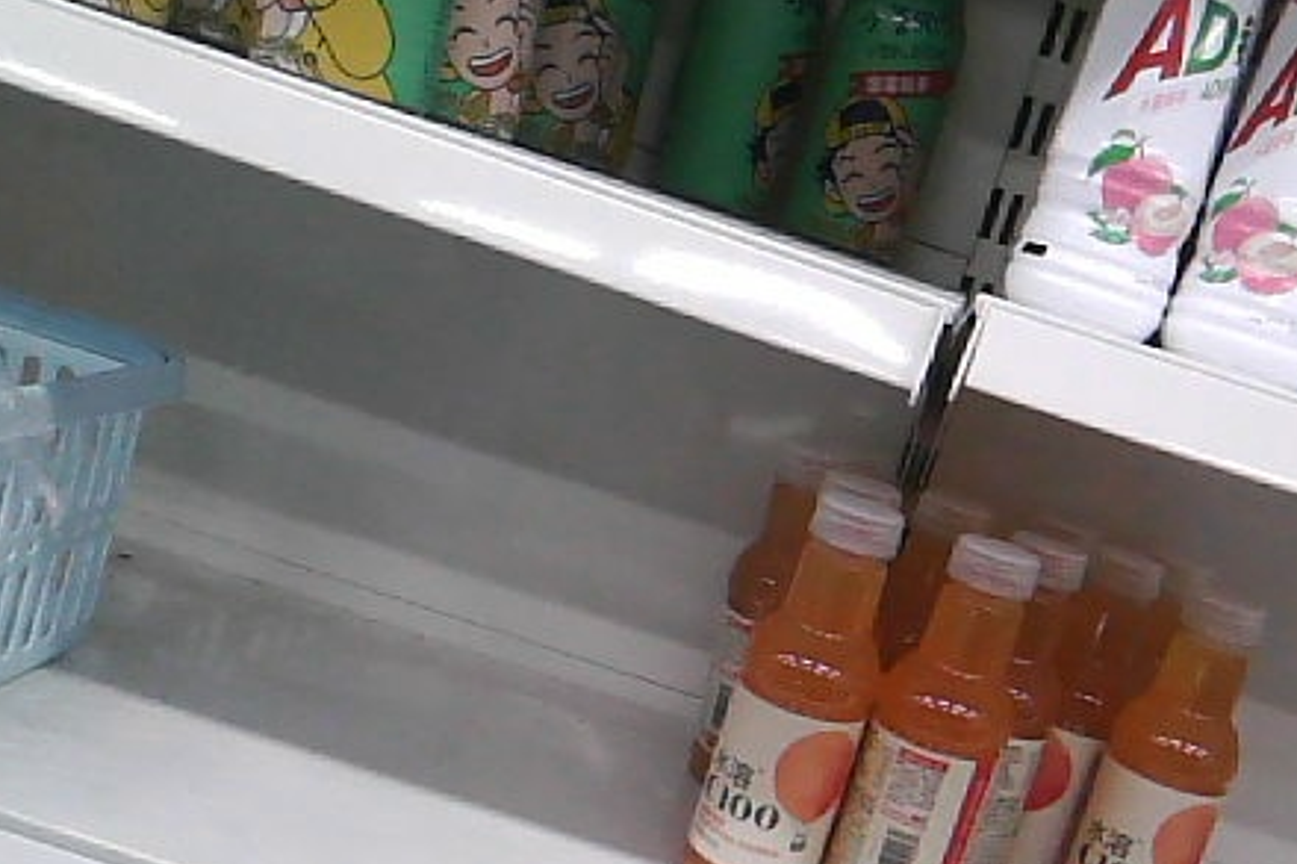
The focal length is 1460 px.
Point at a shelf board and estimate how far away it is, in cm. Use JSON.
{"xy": [850, 314], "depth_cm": 47.8}
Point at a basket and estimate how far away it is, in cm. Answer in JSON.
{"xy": [42, 393], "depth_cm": 56.4}
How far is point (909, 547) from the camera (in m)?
0.715
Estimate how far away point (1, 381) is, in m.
0.551
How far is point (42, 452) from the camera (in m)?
0.592
